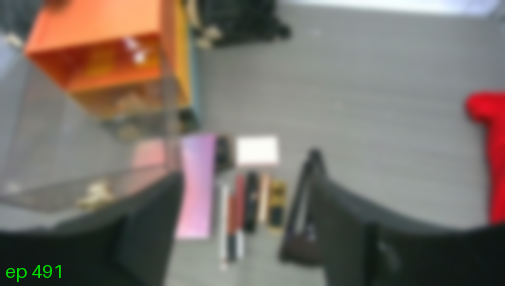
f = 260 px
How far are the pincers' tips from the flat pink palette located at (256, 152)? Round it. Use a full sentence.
Measured from the fingertips, the flat pink palette located at (256, 152) is 30 cm away.

